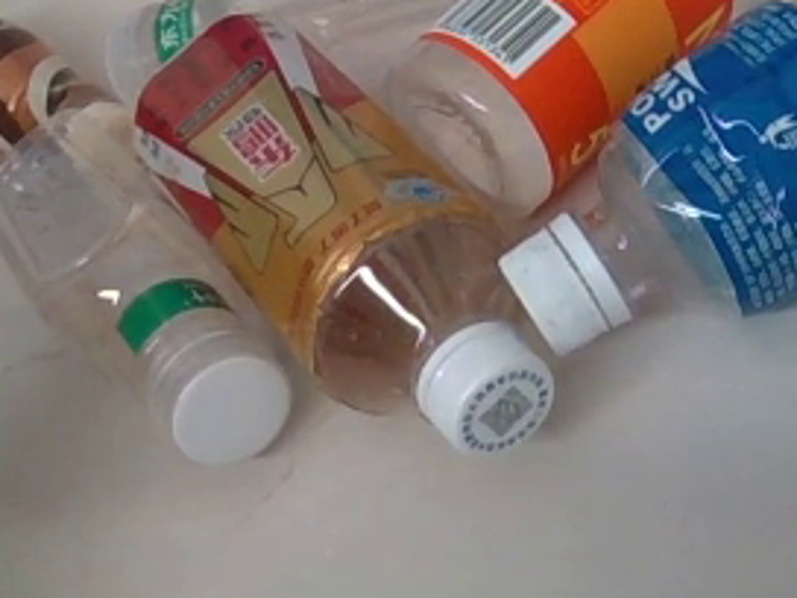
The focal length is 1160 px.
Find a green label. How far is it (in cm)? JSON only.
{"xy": [180, 294], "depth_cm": 34.6}
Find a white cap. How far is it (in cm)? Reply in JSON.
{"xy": [484, 388], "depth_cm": 27.2}
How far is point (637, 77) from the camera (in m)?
0.314
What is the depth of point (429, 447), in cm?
32.7
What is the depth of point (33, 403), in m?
0.435
